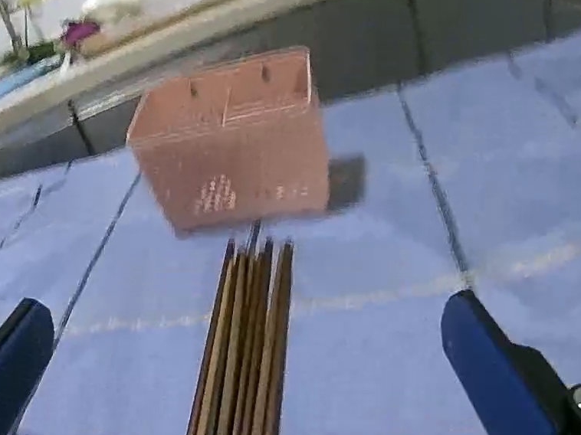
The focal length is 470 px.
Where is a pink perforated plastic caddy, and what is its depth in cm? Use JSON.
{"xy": [237, 142], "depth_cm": 38.0}
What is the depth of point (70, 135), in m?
0.828
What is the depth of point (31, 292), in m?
0.424
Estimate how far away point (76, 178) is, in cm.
62.6
